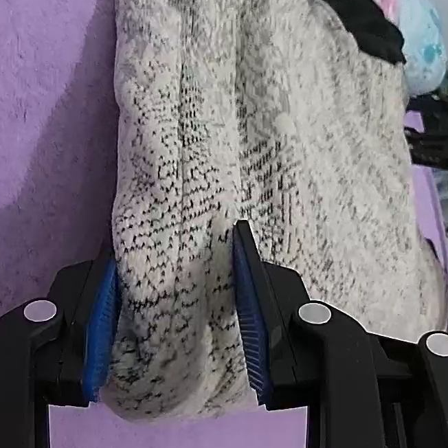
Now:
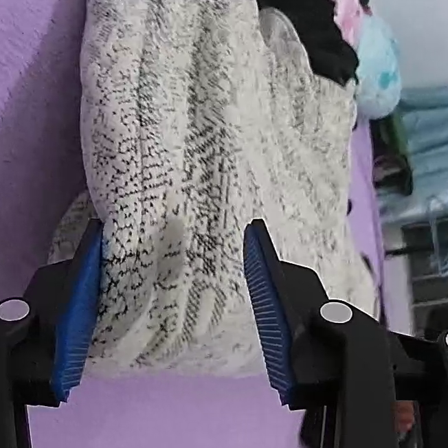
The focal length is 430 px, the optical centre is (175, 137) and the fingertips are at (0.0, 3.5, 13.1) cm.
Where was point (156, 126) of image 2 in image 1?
[202, 144]
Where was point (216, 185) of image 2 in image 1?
[277, 204]
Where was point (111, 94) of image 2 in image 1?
[150, 112]
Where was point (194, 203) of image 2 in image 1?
[257, 224]
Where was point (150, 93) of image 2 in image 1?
[193, 109]
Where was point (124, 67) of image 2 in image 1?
[162, 85]
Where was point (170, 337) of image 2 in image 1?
[237, 378]
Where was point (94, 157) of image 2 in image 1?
[133, 182]
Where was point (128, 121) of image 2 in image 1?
[169, 141]
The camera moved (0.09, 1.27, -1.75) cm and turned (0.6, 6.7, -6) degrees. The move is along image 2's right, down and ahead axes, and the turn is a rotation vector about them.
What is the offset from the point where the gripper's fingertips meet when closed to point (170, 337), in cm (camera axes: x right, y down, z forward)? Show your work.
Same point in image 1: (237, 378)
Lens distortion: too large to triangulate
Depth ~ 13.7 cm
Right of the camera ~ -0.2 cm
Down from the camera ~ 6.9 cm
Offset = (right, down, depth) - fingertips = (-0.2, 6.9, 13.7) - (0.0, 3.5, 13.1) = (-0.2, 3.4, 0.6) cm
If I closed now, would that point be between the fingertips? no
